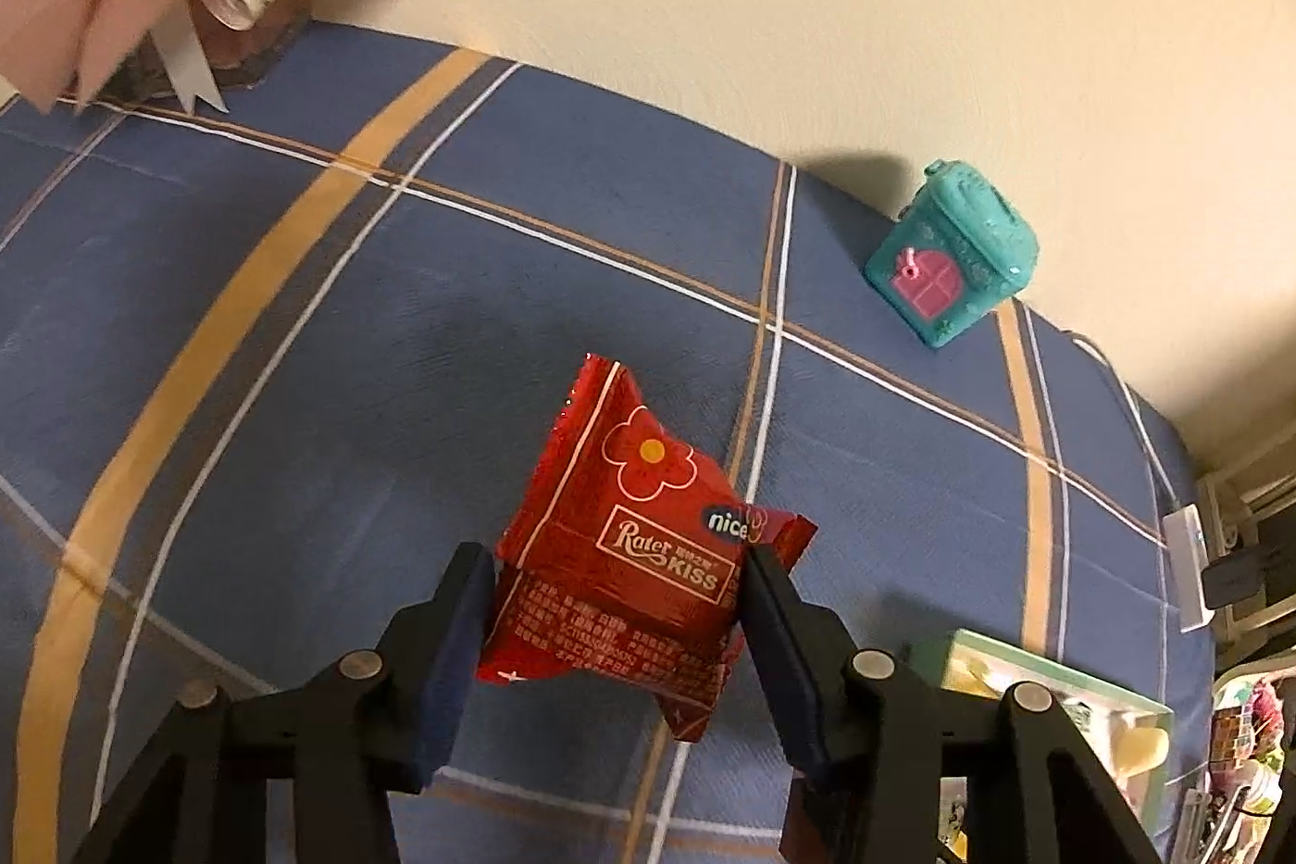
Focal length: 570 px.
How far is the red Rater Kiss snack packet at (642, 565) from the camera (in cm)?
11.6
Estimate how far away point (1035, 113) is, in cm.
26.2
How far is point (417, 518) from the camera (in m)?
0.192
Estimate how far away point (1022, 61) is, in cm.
23.8
